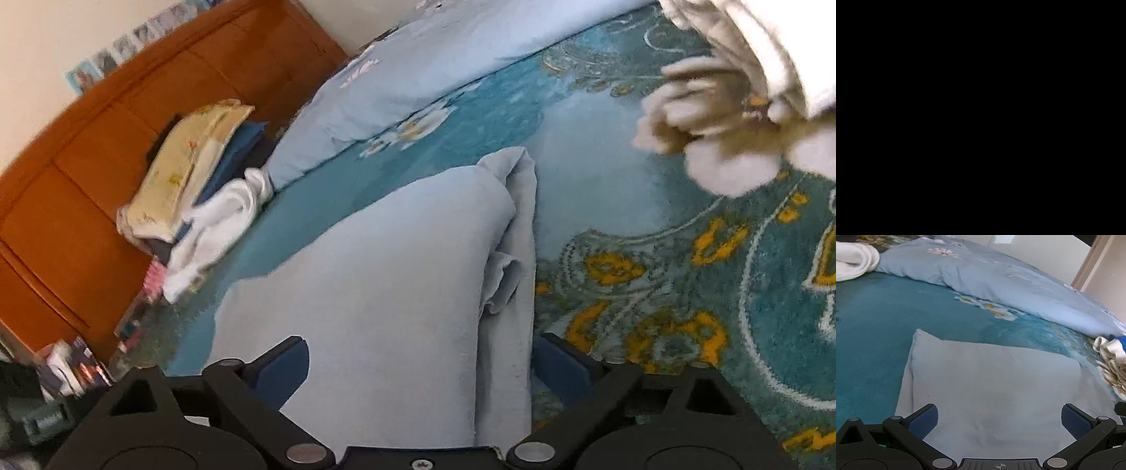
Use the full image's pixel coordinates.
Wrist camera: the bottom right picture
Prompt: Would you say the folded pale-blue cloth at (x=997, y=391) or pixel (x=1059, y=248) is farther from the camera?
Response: I'd go with pixel (x=1059, y=248).

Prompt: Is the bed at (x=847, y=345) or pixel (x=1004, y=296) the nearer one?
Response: Looks like the bed at (x=847, y=345).

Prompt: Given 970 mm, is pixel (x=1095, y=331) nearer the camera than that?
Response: yep

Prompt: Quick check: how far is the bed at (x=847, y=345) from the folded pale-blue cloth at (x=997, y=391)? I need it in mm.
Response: Around 210 mm, point to point.

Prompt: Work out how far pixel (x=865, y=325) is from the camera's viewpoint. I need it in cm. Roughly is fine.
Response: Maybe 27 cm.

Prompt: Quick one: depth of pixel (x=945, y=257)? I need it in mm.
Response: 504 mm, roughly.

